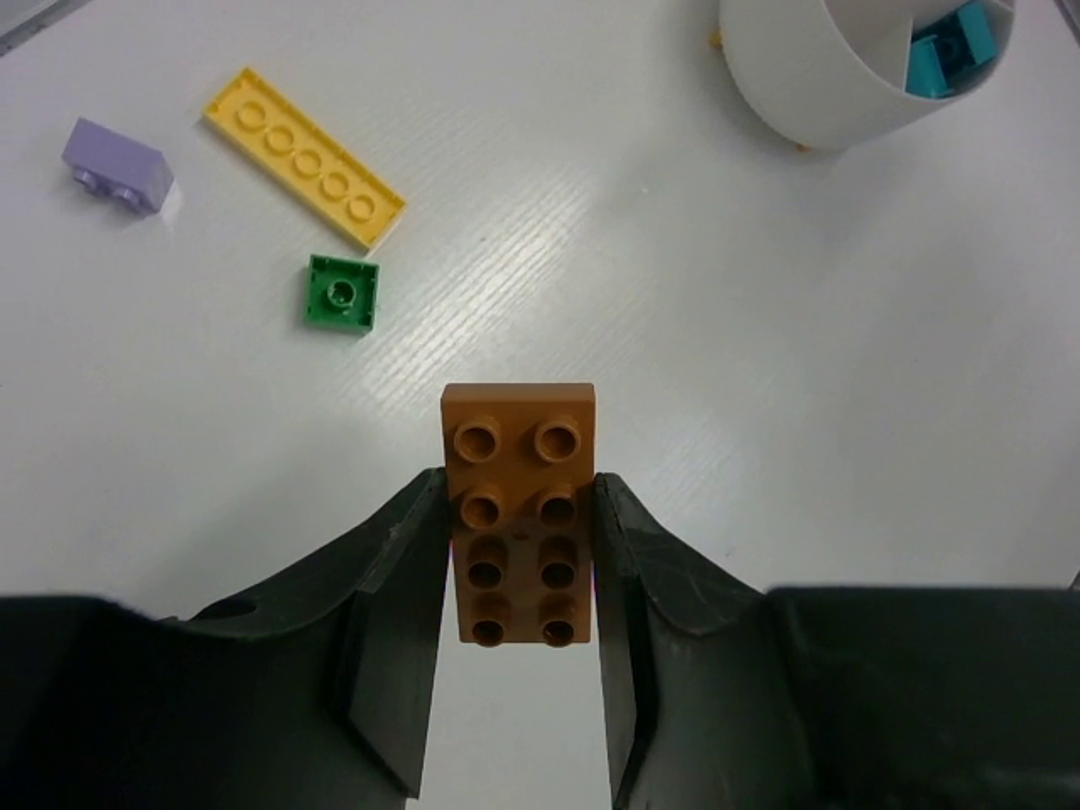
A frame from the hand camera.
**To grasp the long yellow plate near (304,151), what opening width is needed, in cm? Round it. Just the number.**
3

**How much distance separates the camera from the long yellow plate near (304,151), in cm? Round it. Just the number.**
32

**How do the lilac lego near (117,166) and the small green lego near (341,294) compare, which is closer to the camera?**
lilac lego

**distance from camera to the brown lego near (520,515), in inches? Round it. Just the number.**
6

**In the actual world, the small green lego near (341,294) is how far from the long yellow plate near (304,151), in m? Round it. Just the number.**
0.07

